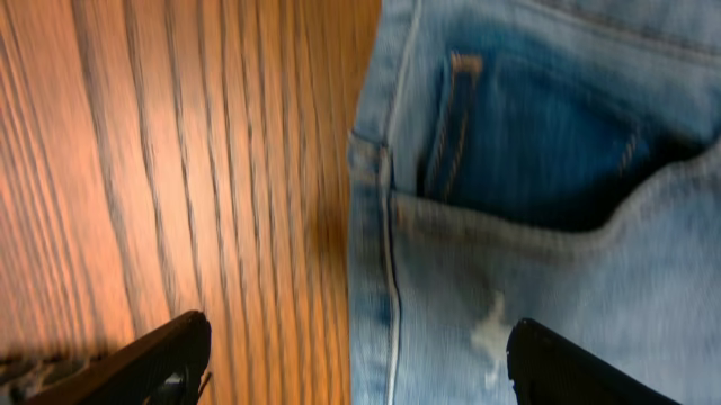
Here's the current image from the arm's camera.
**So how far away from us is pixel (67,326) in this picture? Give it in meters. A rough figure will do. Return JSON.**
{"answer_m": 0.15}

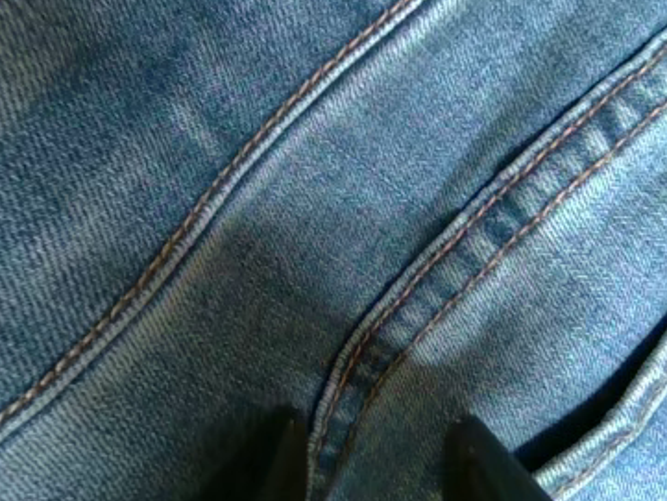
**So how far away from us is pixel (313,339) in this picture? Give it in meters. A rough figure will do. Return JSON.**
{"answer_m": 0.10}

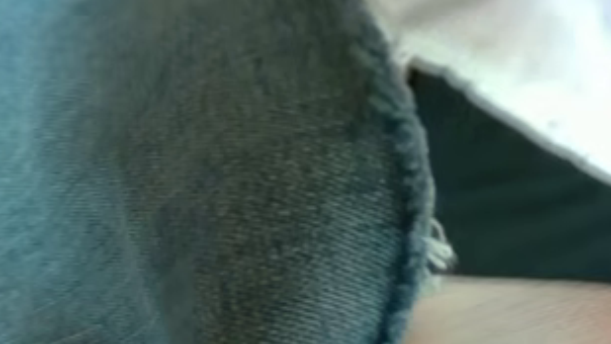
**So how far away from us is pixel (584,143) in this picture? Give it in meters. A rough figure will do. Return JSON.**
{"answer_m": 0.18}

